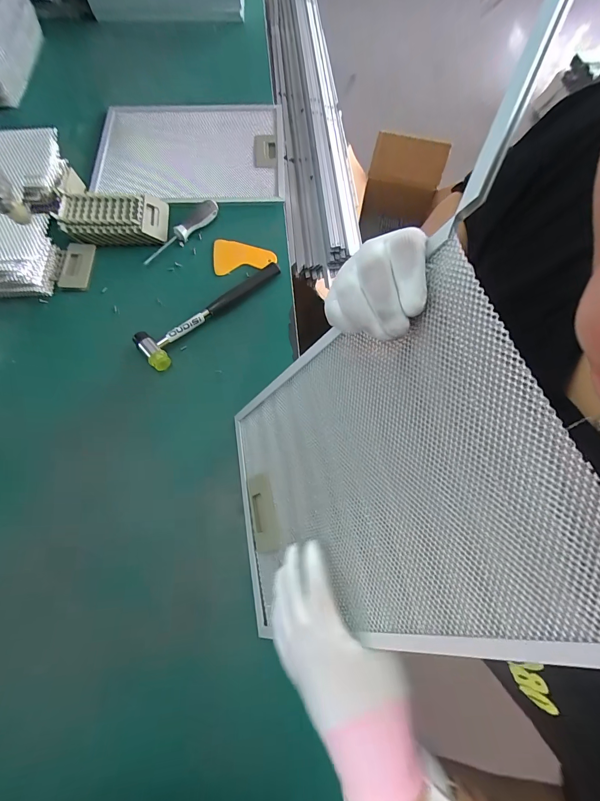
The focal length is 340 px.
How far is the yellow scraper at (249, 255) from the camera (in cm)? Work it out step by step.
Edge pixels: (212, 266), (276, 255)
True size ≈ 10.8 cm
Size in pixels = √((276 - 212)² + (266 - 255)²) = 65 px
Distance from the camera = focal length × true size / size in pixels = 340 × 10.8 / 65 = 56.5 cm
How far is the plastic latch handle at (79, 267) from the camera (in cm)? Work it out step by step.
Edge pixels: (81, 243), (71, 290)
True size ≈ 7.6 cm
Size in pixels = √((81 - 71)² + (290 - 243)²) = 48 px
Distance from the camera = focal length × true size / size in pixels = 340 × 7.6 / 48 = 53.8 cm
